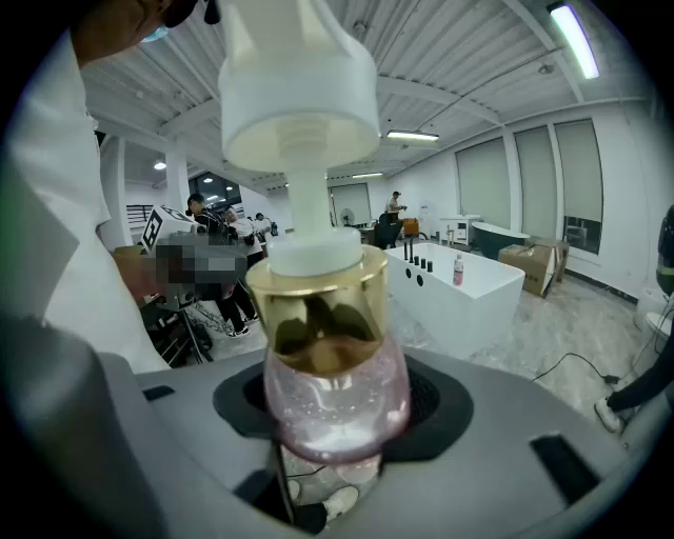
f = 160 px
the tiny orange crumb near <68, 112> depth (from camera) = No tiny orange crumb in view.
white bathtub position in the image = <470, 294>
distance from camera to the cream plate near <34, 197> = Cream plate not found.
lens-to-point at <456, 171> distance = 323 cm.
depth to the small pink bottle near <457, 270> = 87 cm.
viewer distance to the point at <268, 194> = 619 cm.
